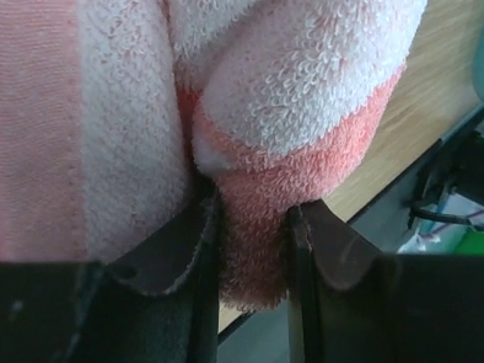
how far r the fingers from the towel at (x=124, y=7)
(in millimetres) Tell me briefly.
The towel at (x=124, y=7) sits 74 mm from the gripper's fingertips.
